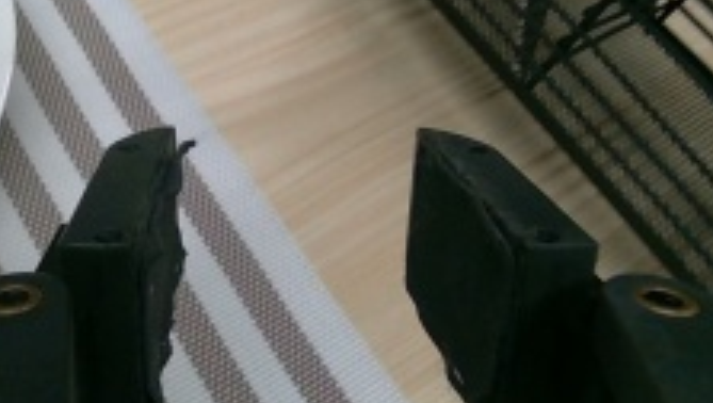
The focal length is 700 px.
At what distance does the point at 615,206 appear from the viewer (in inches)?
10.23

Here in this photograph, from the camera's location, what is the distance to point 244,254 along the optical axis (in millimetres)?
216

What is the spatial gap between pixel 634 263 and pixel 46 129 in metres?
0.207

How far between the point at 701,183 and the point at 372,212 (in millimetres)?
136

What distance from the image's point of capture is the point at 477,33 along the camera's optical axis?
0.258m

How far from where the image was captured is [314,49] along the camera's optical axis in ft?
0.863

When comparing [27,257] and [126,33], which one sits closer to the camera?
[27,257]

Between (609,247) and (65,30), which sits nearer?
(65,30)

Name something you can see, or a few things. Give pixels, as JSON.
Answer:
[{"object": "black wire cutlery caddy", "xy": [682, 59]}]

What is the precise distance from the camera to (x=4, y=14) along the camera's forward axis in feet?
0.613

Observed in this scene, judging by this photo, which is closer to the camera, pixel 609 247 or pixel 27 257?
pixel 27 257

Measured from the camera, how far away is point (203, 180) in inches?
8.78

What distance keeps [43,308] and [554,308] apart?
2.12 inches

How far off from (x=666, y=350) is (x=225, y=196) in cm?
17.0

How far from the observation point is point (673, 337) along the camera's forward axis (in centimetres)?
7.1

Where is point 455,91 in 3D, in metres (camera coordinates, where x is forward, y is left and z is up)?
(0.275, -0.037, 0.043)

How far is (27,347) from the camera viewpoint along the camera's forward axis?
60mm

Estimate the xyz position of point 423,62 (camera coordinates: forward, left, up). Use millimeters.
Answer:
(277, -25, 55)
